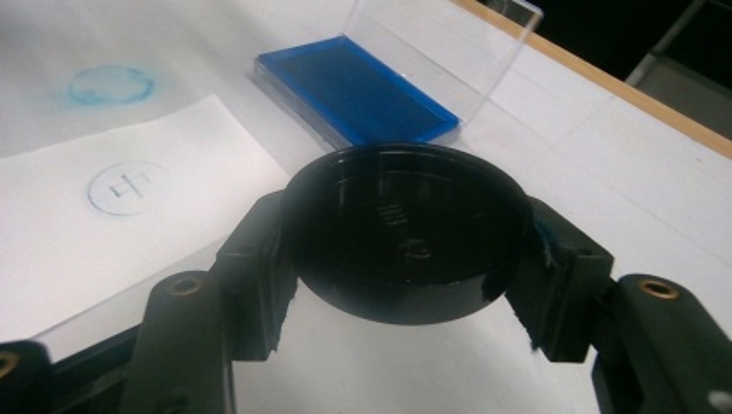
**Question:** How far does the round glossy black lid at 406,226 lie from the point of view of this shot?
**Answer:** 10.8 cm

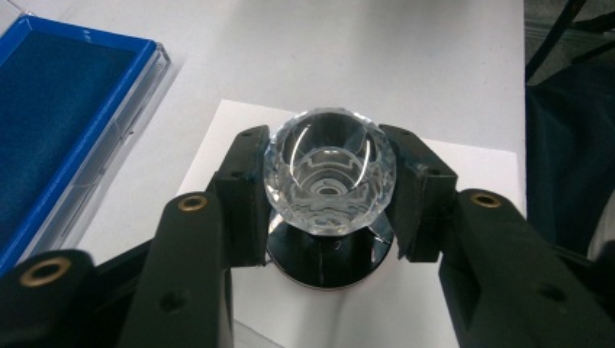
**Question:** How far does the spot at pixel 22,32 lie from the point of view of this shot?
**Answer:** 17.2 cm

